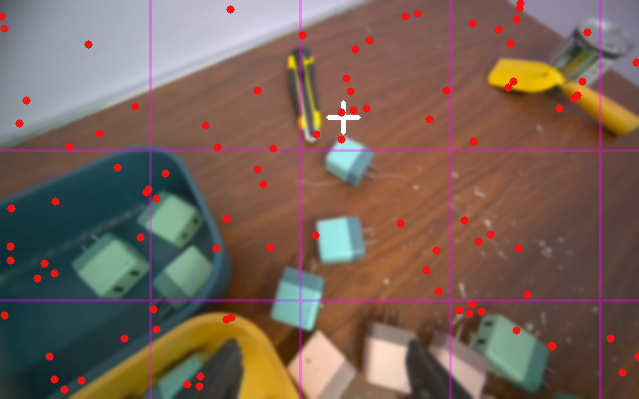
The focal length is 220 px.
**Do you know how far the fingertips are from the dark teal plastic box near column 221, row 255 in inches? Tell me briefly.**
approx 4.5 in

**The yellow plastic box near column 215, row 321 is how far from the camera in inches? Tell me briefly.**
6.2 in or so.

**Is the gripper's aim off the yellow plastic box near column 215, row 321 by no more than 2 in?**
no

